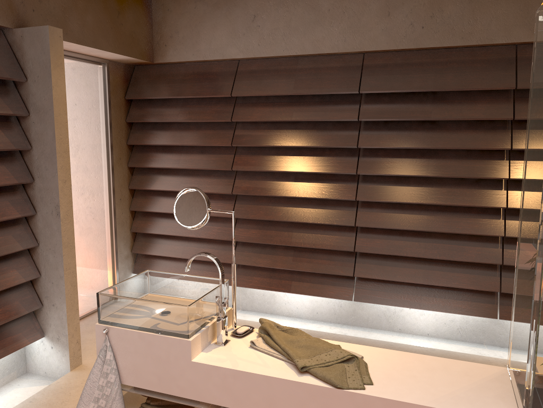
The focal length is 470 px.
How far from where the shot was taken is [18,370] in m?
2.91

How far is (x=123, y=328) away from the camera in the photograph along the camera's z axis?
1803 millimetres

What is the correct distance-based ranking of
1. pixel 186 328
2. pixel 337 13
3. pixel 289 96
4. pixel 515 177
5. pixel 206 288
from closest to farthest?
pixel 186 328 → pixel 206 288 → pixel 515 177 → pixel 337 13 → pixel 289 96

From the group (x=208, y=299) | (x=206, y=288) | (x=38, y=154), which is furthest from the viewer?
(x=38, y=154)

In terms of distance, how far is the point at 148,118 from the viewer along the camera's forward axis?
3.90m

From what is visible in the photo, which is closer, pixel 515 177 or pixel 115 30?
pixel 515 177

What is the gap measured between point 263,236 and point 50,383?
1745mm

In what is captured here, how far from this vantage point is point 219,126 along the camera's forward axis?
3770 mm

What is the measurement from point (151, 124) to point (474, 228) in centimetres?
266

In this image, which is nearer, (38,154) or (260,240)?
(38,154)

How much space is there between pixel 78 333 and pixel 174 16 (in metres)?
2.49

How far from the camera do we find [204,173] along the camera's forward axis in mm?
3870

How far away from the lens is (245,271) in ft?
12.6

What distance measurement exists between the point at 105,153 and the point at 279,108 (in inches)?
57.5

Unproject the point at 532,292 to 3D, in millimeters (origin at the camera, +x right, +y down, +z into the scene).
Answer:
(719, 244, 1298)

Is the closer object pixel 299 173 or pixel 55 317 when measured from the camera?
pixel 55 317

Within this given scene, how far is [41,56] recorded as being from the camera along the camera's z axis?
2.59 metres

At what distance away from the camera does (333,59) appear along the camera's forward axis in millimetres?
3445

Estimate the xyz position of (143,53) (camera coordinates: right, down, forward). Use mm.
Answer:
(-1023, -1201, 3756)

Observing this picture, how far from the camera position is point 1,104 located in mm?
2529

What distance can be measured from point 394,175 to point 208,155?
1481 mm

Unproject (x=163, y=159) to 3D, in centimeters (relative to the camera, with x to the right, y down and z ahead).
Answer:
(-91, -37, 394)

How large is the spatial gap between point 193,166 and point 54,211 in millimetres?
1311
